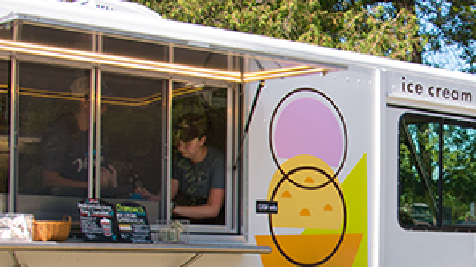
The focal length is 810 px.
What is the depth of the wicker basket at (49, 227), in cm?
440.6
